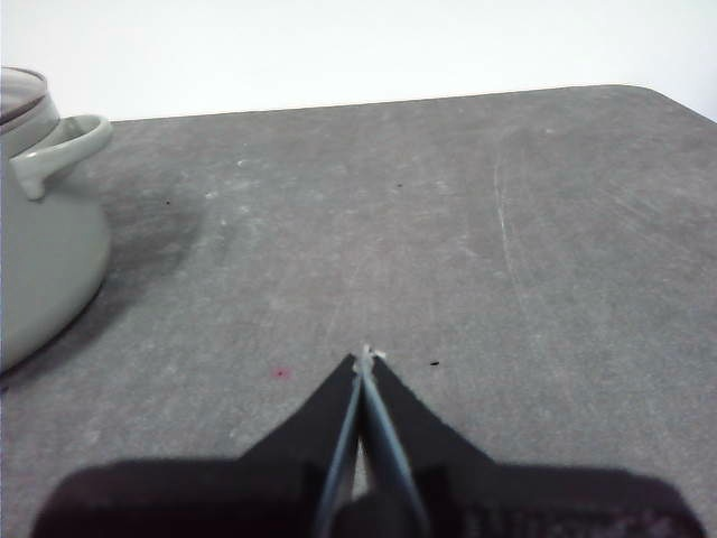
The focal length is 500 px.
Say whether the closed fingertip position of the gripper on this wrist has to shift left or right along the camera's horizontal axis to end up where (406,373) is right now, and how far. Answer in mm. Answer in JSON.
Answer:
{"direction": "right", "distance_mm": 22}

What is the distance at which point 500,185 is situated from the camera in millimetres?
478

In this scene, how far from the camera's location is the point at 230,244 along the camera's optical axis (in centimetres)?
41.8

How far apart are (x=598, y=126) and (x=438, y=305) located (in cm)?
39.0

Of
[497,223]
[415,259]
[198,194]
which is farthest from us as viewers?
[198,194]

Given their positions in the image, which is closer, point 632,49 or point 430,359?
point 430,359

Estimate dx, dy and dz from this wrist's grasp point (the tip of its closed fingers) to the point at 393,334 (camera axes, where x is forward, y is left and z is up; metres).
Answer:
(0.180, -0.017, -0.016)

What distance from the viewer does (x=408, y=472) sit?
76 mm

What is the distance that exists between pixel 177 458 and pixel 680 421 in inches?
9.73

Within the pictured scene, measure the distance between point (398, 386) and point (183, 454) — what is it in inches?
7.35

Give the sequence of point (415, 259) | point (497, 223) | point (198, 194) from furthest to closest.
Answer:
1. point (198, 194)
2. point (497, 223)
3. point (415, 259)

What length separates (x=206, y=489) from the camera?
0.053 m

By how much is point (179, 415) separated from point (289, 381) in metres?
0.060

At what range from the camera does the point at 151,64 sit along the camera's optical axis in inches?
27.02

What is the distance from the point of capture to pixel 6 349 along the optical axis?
277 mm

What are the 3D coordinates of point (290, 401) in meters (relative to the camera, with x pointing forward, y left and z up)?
(0.274, 0.042, -0.073)

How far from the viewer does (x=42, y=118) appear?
29.0 centimetres

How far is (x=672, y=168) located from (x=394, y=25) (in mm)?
386

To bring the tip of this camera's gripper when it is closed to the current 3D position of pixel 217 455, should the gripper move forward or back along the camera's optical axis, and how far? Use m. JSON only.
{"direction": "forward", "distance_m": 0.115}

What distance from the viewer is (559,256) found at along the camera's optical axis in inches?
14.70

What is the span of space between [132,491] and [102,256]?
0.330m

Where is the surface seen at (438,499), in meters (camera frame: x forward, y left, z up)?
(0.061, -0.008, -0.028)

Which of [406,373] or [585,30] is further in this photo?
[585,30]

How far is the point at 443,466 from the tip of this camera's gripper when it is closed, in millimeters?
75

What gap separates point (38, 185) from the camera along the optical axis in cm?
27.6

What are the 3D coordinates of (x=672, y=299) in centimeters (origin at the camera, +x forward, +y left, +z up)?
(32.5, -19.5, -2.1)

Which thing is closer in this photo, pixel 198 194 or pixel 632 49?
pixel 198 194
